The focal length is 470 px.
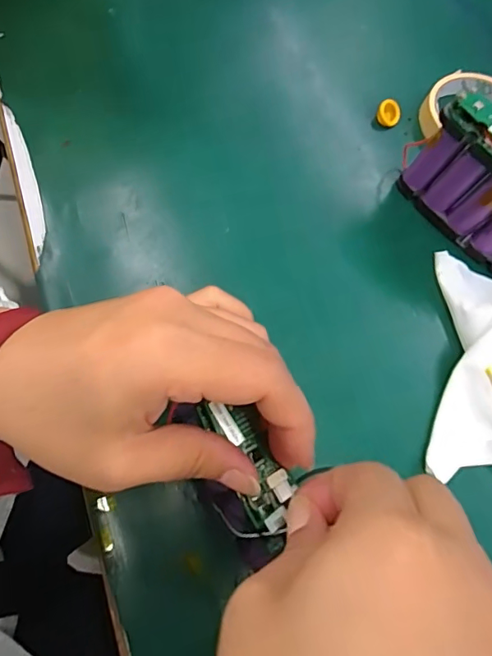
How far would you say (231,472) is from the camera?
0.193 m

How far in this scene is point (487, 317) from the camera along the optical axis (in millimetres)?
321

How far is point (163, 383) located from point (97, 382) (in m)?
0.022

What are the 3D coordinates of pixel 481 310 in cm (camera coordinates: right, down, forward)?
(15.1, -1.6, 32.4)

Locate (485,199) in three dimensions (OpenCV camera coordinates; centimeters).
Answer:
(15.7, -8.8, 31.6)

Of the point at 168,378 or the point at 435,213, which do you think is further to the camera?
the point at 435,213

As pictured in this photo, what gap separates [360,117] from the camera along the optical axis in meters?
0.388

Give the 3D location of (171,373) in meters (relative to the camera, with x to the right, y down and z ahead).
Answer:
(-0.025, 0.013, 0.155)

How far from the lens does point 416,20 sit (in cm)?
42.8

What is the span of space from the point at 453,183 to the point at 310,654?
298 millimetres

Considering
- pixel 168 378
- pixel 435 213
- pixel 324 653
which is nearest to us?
pixel 324 653

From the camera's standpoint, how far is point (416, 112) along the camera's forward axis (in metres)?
0.391

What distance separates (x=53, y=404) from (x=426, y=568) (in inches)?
4.60

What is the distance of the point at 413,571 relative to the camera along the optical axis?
12.9 cm

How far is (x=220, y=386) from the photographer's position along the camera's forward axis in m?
0.159

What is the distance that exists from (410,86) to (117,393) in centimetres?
38.2

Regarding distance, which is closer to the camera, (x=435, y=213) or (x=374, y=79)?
(x=435, y=213)

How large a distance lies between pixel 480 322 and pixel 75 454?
26.2 cm

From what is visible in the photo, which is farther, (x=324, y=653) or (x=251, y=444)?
(x=251, y=444)

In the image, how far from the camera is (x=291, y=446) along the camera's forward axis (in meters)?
0.179

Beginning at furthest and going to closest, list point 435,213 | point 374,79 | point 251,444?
point 374,79 → point 435,213 → point 251,444

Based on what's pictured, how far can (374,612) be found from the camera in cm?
12.3

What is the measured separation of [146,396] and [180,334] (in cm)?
2.2
